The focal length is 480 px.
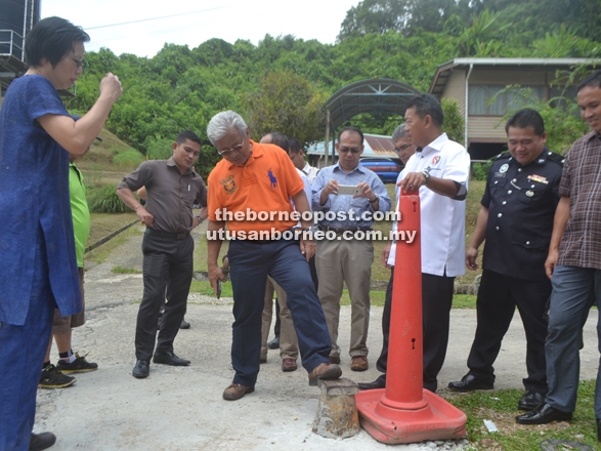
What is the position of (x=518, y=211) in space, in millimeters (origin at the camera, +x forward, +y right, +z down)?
(3406, 1578, -100)

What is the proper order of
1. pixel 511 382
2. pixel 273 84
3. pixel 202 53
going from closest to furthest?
1. pixel 511 382
2. pixel 273 84
3. pixel 202 53

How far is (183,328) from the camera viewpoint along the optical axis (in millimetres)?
5692

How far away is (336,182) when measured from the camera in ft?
13.0

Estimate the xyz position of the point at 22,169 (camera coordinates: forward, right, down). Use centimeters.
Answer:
(236, -136, -27)

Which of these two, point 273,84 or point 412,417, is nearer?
point 412,417

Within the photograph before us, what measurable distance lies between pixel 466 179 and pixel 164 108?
32.0 meters

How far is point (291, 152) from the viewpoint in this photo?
5266 millimetres

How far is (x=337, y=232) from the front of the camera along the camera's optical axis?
4484mm

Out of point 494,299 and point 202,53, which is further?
point 202,53

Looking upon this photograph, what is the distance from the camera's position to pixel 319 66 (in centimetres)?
4250

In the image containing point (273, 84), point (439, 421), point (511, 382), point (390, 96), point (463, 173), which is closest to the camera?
point (439, 421)

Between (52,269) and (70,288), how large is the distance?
131mm

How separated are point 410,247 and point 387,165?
1758 centimetres

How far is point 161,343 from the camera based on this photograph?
14.0 feet

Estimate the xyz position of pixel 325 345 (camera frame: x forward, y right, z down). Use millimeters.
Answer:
(3104, 161, 785)

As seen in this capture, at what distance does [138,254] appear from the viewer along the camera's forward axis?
1111cm

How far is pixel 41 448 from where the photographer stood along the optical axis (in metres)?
2.65

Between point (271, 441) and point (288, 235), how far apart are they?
1.40m

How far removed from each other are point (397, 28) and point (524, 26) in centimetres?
2413

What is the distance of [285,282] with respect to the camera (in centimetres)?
330

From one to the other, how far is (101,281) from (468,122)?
16.2 meters

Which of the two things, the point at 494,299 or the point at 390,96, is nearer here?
the point at 494,299
